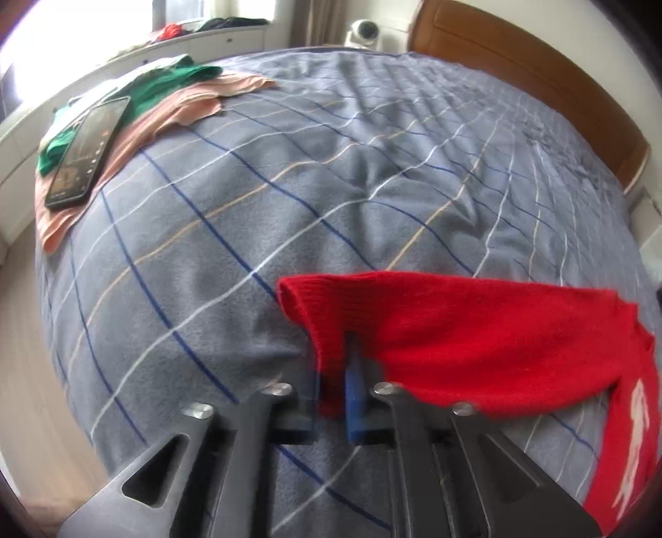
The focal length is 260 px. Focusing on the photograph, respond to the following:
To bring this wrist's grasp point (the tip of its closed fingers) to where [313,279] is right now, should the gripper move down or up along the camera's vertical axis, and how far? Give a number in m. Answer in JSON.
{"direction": "up", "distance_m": 0.032}

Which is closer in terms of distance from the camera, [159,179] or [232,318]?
[232,318]

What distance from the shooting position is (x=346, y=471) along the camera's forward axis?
0.09 m

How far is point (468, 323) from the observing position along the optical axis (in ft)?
0.42

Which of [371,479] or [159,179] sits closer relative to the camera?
[371,479]

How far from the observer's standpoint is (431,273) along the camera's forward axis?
149mm

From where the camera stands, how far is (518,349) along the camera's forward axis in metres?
0.12

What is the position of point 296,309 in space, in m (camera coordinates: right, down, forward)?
(-0.015, 0.016, 0.116)

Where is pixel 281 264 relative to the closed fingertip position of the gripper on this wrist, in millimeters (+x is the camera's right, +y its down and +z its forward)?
(-25, -41, 4)

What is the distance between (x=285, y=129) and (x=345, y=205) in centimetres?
11.5

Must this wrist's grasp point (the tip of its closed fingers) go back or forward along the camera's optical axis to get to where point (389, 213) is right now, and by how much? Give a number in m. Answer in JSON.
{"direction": "forward", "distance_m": 0.040}

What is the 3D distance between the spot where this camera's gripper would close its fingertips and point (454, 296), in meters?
0.07

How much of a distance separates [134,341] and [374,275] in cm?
12.8

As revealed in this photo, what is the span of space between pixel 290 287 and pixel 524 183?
35.1 centimetres

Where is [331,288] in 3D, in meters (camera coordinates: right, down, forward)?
(0.001, 0.006, 0.118)

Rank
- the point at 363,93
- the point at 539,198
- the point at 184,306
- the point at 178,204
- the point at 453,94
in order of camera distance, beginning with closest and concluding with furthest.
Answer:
the point at 184,306 → the point at 178,204 → the point at 539,198 → the point at 363,93 → the point at 453,94

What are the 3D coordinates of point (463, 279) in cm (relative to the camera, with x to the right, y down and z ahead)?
(8.0, 0.3, 13.7)

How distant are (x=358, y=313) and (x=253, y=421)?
7.2cm

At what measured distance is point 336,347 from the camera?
104 mm

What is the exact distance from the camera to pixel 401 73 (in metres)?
0.50

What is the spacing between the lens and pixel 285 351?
111mm

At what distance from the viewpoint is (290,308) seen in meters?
0.12

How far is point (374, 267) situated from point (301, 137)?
0.483 ft

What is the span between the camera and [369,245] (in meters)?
0.15

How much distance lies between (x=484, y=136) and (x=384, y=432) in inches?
18.55

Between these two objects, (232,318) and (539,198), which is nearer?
(232,318)

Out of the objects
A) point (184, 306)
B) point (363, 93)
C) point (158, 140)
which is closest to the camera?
point (184, 306)
